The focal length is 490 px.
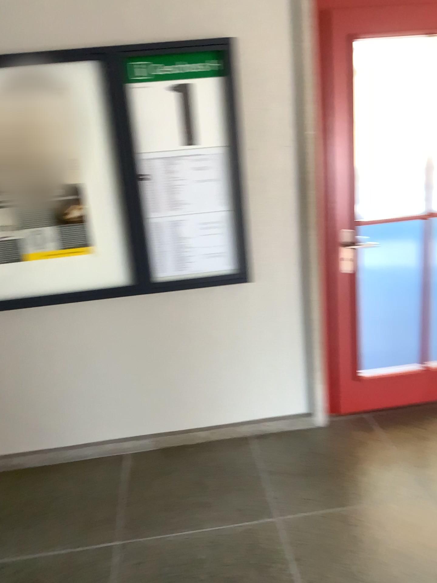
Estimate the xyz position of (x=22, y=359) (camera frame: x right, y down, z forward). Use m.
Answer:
(-1.01, 0.39, 2.51)

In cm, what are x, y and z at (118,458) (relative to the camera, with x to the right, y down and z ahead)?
(-53, 92, 259)

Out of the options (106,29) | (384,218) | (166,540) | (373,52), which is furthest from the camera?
(384,218)

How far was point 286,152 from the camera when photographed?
235 cm

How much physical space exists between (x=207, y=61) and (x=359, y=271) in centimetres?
130

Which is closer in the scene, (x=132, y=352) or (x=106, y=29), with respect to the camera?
(x=106, y=29)

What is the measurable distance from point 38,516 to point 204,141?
1.89m

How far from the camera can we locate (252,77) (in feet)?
7.41

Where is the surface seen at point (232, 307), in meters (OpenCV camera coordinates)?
(0.08, 0.12, 2.55)

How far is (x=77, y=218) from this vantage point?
233cm

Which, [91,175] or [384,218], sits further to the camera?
[384,218]

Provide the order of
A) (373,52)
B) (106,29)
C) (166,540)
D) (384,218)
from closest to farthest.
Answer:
(166,540) < (106,29) < (373,52) < (384,218)

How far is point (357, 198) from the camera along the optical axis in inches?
97.0

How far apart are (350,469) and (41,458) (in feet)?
5.27

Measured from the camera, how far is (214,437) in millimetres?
2670

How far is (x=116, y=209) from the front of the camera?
2.33 meters

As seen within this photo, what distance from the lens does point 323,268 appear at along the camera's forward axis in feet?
8.34

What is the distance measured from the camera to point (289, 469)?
2377mm

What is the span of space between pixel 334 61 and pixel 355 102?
0.21m

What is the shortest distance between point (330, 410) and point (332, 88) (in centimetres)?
171

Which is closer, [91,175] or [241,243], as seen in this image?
[91,175]

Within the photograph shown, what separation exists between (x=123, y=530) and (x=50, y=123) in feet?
6.01

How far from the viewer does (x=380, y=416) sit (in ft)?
9.08
